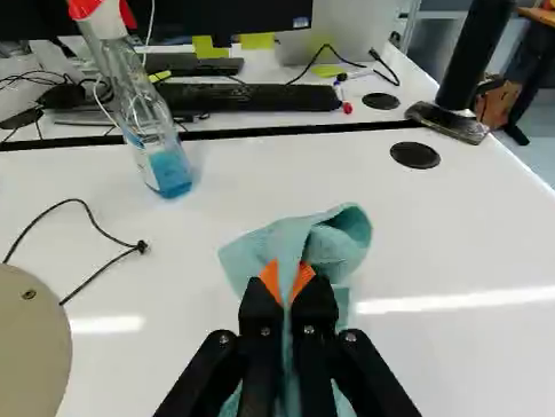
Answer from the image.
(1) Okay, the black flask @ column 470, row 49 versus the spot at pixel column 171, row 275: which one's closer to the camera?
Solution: The spot at pixel column 171, row 275.
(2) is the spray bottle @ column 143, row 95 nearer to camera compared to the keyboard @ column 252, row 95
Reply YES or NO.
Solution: YES.
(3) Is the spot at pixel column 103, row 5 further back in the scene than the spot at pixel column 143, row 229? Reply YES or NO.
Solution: NO.
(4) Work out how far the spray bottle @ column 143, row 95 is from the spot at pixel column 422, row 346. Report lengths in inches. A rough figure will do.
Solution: Approximately 17 in.
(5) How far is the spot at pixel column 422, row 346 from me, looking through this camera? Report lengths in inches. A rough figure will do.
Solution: Approximately 11 in.
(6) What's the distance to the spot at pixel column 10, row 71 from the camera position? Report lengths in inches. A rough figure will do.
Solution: Approximately 25 in.
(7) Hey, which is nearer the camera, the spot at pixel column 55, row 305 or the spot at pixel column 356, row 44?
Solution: The spot at pixel column 55, row 305.
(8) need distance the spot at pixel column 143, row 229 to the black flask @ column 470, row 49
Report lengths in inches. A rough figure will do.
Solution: Approximately 27 in.
